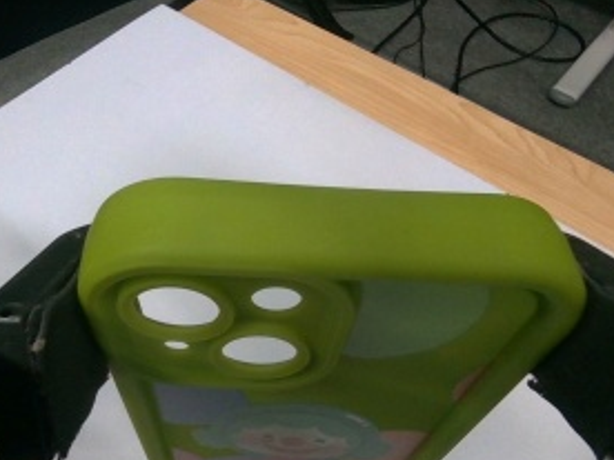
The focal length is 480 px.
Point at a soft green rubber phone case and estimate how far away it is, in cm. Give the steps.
Location: (323, 321)
Opposite edges: (96, 333), (566, 333)
Size in pixels = 566 - 96 = 470 px
Actual size ≈ 7.3 cm
Distance = focal length × actual size / size in pixels = 480 × 7.3 / 470 = 7.5 cm
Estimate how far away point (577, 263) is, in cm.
7.0
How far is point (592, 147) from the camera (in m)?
1.225
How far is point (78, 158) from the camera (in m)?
0.407
